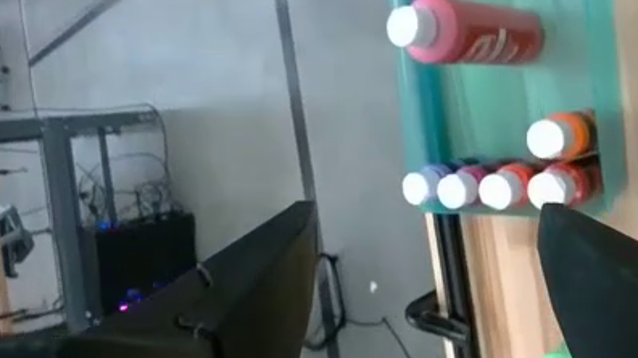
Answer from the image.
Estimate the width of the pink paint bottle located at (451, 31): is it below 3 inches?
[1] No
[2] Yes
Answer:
2
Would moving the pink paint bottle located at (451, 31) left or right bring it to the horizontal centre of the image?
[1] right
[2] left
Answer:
2
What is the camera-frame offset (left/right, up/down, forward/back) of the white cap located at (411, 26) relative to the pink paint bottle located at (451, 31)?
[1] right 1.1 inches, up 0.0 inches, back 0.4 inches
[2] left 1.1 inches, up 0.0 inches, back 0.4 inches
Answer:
2
